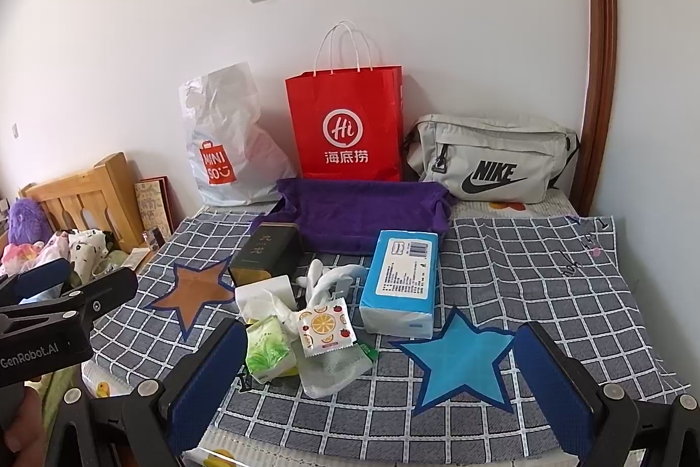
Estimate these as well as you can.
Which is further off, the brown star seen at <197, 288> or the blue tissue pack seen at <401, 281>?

the brown star

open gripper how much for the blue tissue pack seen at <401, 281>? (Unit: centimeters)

about 9.0 centimeters

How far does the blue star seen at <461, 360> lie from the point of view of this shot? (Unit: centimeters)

about 34.9 centimeters

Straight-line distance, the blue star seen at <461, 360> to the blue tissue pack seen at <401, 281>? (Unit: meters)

about 0.125 meters

